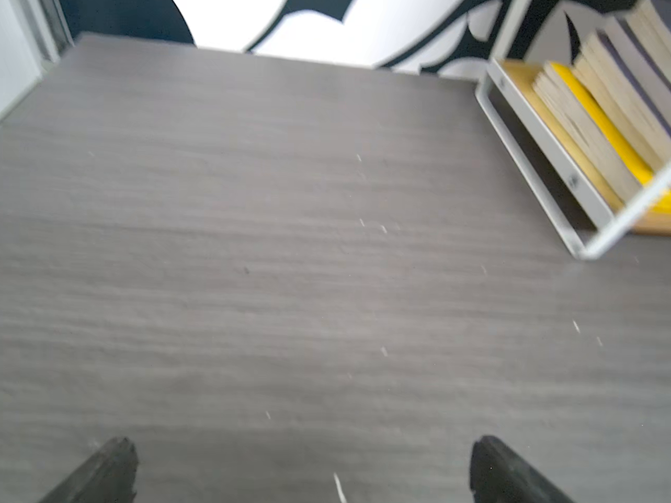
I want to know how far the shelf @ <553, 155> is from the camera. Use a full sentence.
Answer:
The shelf @ <553, 155> appears at a camera distance of 27.4 cm.
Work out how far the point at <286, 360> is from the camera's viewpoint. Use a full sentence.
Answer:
The point at <286, 360> sits 17.0 cm from the camera.
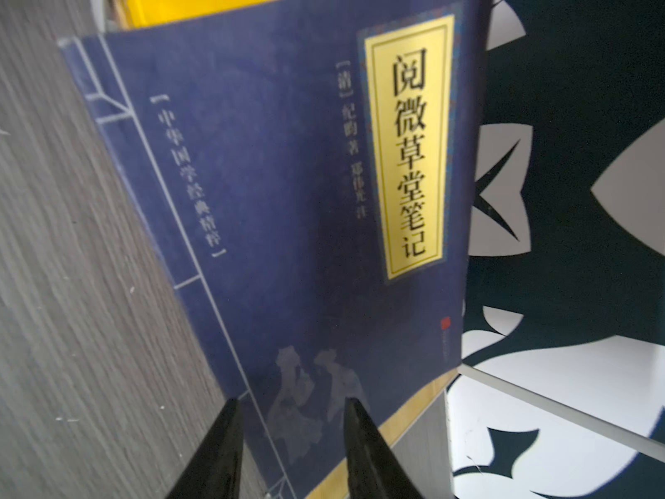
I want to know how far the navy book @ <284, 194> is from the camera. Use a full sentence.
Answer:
The navy book @ <284, 194> appears at a camera distance of 10.0 cm.
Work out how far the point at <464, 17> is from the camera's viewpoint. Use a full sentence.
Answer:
The point at <464, 17> sits 10.6 cm from the camera.
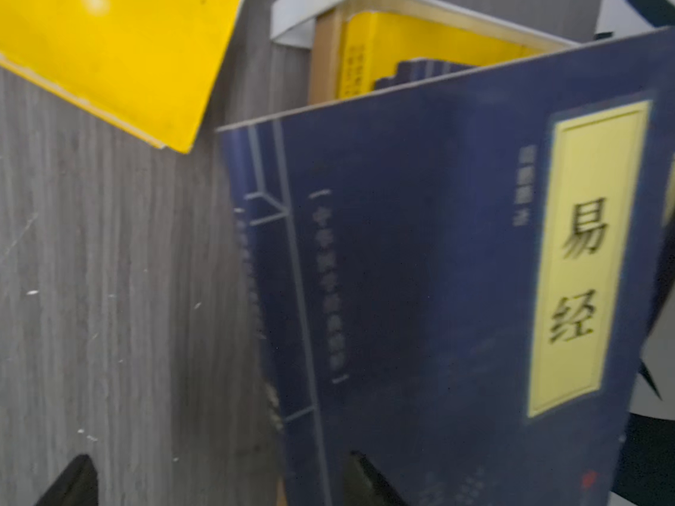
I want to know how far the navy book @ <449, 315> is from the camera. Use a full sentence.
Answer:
The navy book @ <449, 315> appears at a camera distance of 13.3 cm.
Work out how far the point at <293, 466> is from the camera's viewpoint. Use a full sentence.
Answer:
The point at <293, 466> sits 11.1 cm from the camera.
